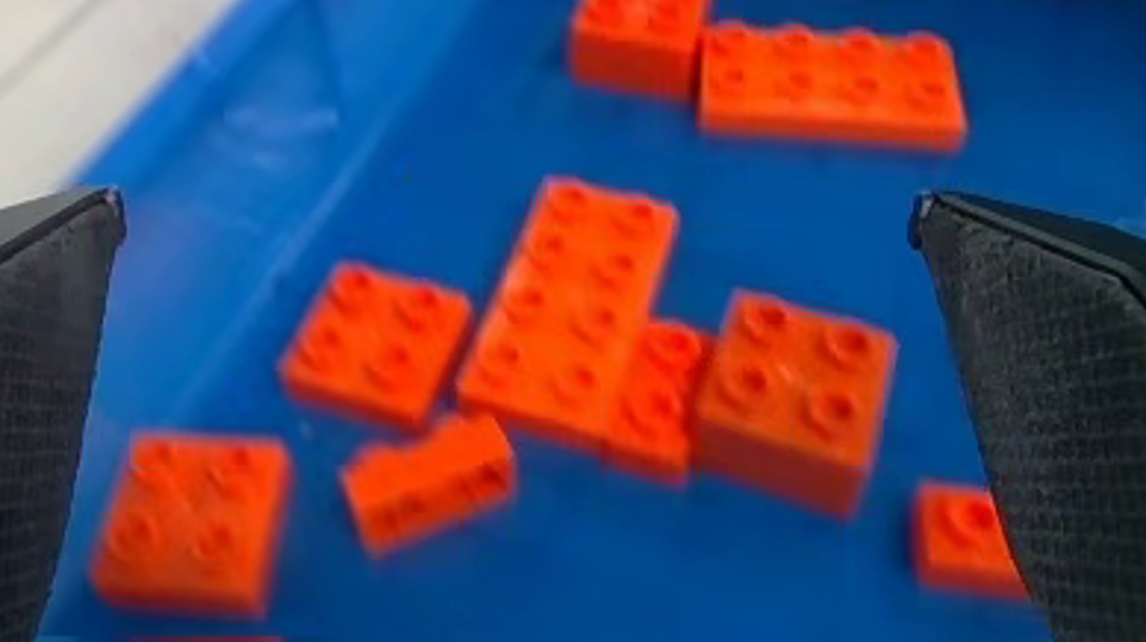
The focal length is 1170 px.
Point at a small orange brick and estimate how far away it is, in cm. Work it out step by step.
Location: (408, 490)
Edges: (350, 510), (509, 448)
Size in pixels = sqrt((509 - 350)^2 + (510 - 448)^2) = 171 px
Actual size ≈ 3.0 cm
Depth = focal length * actual size / size in pixels = 1170 * 3.0 / 171 = 20.5 cm
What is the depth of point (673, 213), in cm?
25.0
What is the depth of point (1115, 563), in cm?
7.2
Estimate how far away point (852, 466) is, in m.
0.197
